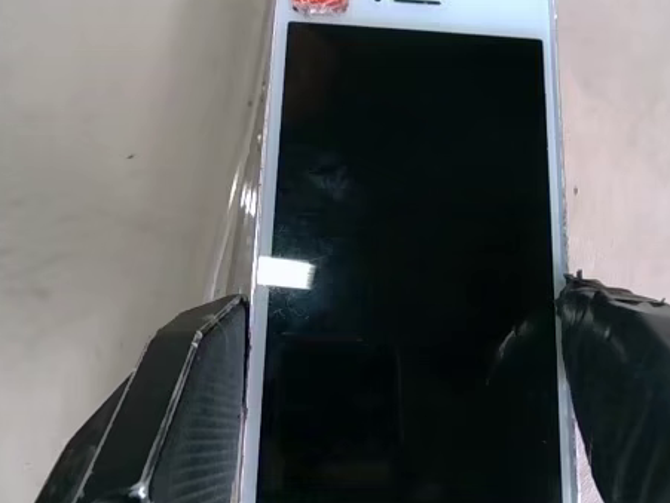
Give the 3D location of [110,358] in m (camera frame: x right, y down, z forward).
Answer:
(-0.040, 0.019, 0.105)

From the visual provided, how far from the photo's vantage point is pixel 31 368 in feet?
0.339

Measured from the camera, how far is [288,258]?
0.333ft

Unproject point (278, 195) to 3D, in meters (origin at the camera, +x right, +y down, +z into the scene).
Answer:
(-0.010, -0.010, 0.104)

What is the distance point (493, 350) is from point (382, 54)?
0.058 metres

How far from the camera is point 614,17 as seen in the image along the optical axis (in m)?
0.128

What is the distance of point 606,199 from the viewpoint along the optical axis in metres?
0.120

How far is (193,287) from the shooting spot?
0.356 feet

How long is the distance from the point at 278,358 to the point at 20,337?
0.047 m

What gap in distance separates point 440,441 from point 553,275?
35 mm

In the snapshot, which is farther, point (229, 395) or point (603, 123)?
point (603, 123)

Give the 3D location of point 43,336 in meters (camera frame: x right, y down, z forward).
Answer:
(-0.052, 0.015, 0.105)

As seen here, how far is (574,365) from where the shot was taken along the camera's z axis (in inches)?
3.69

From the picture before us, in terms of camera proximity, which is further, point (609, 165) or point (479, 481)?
point (609, 165)

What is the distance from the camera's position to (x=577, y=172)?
4.73 inches

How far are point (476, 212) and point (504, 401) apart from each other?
0.033 m

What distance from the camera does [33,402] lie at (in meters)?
0.102

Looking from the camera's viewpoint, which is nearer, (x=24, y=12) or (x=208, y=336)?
(x=208, y=336)

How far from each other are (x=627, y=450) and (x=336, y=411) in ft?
0.142

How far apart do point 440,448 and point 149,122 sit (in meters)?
0.079

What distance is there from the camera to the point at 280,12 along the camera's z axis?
4.37 inches
